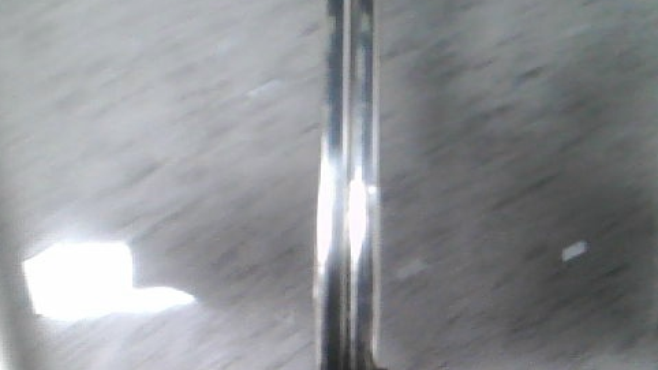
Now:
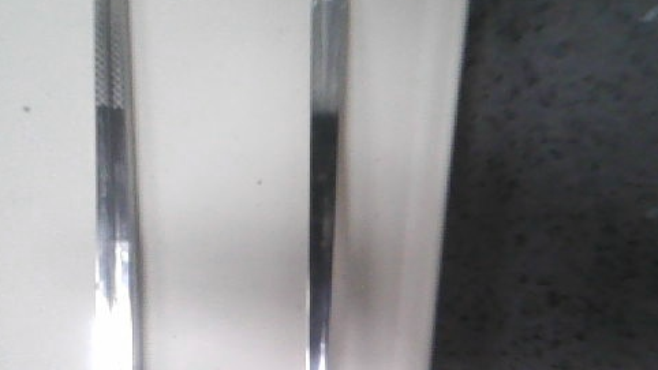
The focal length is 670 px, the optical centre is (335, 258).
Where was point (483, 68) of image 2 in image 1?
out of view
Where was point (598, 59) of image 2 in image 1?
out of view
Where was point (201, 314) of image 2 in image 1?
out of view
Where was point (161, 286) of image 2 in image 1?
out of view
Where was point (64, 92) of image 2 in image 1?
out of view
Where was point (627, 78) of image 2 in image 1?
out of view
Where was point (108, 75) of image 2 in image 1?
out of view
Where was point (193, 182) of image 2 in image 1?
out of view
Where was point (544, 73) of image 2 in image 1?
out of view
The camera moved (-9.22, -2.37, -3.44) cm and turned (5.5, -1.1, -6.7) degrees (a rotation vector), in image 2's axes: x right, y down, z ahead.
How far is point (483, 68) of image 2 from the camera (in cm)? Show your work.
In image 1: out of view, so can't triangulate
Depth by eye: about 18.3 cm
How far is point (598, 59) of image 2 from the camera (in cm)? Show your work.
In image 1: out of view, so can't triangulate
Depth by eye: about 18.2 cm
